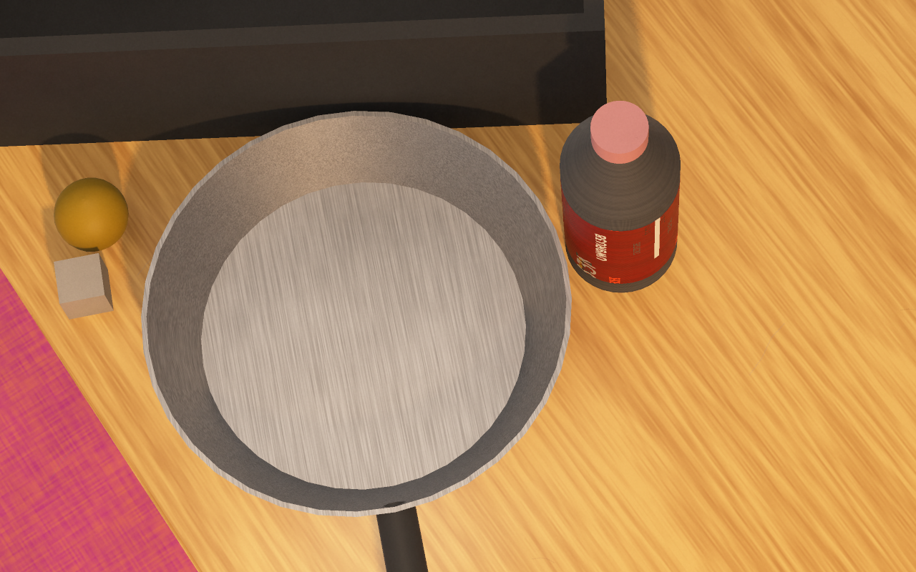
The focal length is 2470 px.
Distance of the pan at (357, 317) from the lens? ~1.41 m.
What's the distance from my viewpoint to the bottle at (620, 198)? ~1.30 m.
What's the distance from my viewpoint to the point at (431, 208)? ~1.43 m.
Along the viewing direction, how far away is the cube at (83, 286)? ~1.41 m.
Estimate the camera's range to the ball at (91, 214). ~1.41 m.
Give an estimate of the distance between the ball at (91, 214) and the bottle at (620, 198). ~0.31 m.
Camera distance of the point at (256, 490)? ~1.34 m.
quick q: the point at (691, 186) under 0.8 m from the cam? Nope.
